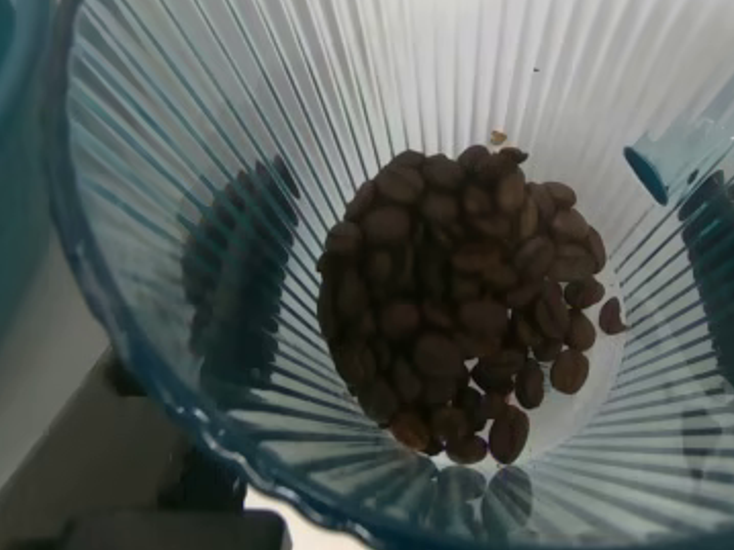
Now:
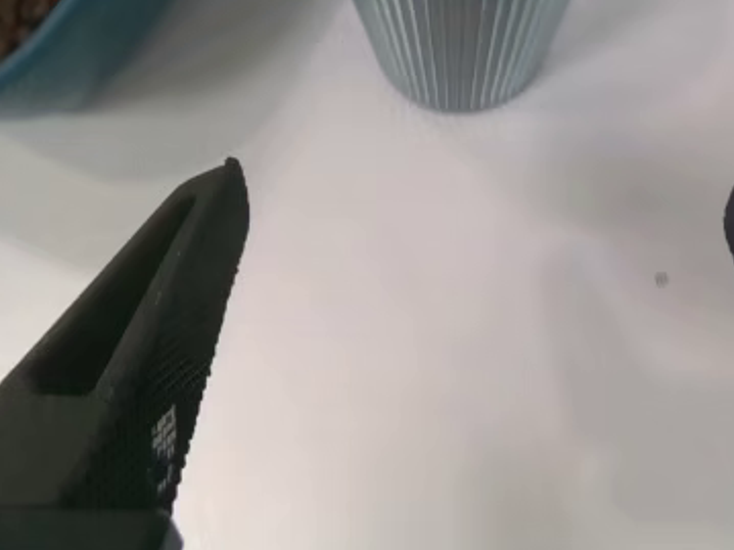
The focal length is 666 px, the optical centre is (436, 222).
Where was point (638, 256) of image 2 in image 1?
out of view
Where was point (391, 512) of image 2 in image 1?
out of view
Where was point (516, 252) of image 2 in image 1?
out of view
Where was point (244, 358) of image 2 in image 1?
out of view
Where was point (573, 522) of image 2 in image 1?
out of view
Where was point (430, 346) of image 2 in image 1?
out of view
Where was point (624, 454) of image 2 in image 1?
out of view
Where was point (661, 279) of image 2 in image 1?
out of view
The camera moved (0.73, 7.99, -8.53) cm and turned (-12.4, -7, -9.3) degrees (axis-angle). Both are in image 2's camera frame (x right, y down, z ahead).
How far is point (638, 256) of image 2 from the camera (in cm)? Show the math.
Match in image 1: out of view, so can't triangulate
Depth by eye ≈ 25.7 cm
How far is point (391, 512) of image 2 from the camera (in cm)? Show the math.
Match in image 1: out of view, so can't triangulate
Depth by eye ≈ 23.9 cm
